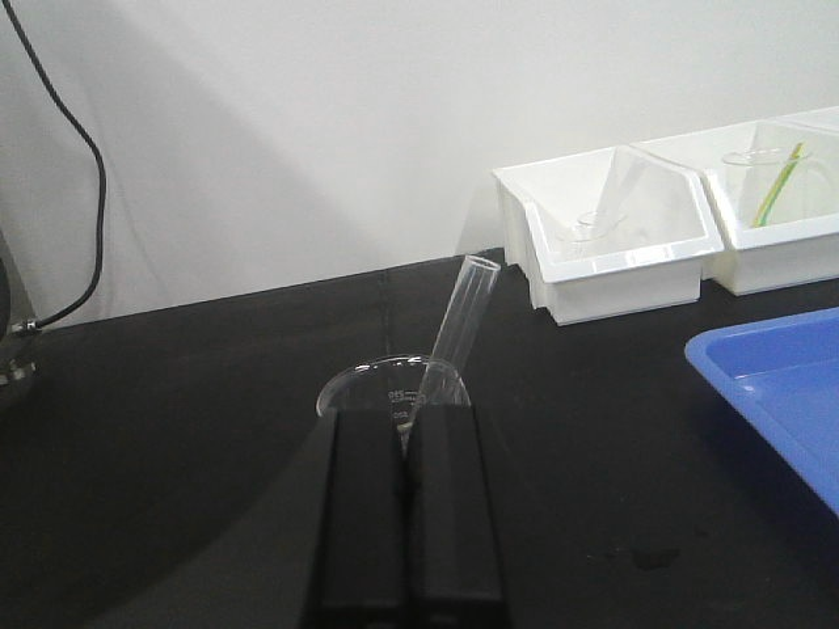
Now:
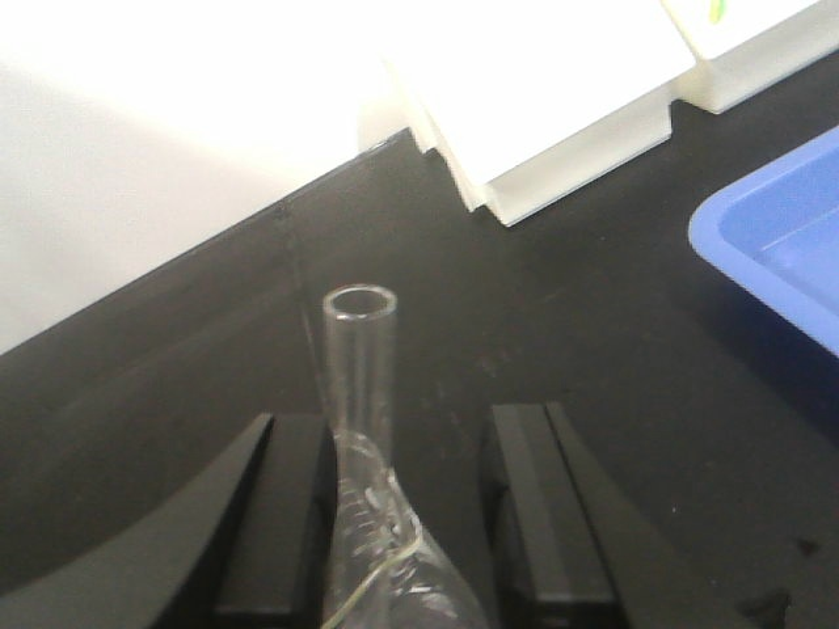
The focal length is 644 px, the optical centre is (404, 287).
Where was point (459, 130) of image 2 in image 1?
[545, 243]
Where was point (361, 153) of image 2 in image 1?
[457, 255]
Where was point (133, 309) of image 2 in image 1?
[248, 310]
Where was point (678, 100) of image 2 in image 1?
[711, 279]
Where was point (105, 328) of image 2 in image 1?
[223, 317]
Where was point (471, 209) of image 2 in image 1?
[534, 307]
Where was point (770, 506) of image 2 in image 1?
[685, 510]
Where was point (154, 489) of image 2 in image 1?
[246, 418]
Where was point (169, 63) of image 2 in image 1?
[347, 146]
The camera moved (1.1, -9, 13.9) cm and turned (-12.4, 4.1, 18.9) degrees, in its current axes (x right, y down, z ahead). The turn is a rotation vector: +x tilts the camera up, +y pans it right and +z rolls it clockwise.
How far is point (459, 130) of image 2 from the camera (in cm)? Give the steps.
Match in image 1: (545, 243)
Lens distortion: small
Without the rotation = (545, 243) rotated by (12.4, -4.1, -18.9) degrees = (458, 64)
Disparity in y = 64 - 130 = -66 px
Pixels from centre = 64 - 287 = -223 px
Depth = (focal length * move down - pixels from centre * move ahead) / disparity = (644 * (-9) - (-223) * 13.9) / (-66) = (-5796 - (-3099.7)) / (-66) = -2696.3 / (-66) = 40.9 cm
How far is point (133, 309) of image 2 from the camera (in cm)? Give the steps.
Match in image 1: (248, 310)
Lens distortion: small
Without the rotation = (248, 310) rotated by (12.4, -4.1, -18.9) degrees = (191, 230)
Disparity in y = 230 - 309 = -79 px
Pixels from centre = 230 - 287 = -57 px
Depth = (focal length * move down - pixels from centre * move ahead) / disparity = (644 * (-9) - (-57) * 13.9) / (-79) = (-5796 - (-792.3)) / (-79) = -5003.7 / (-79) = 63.3 cm
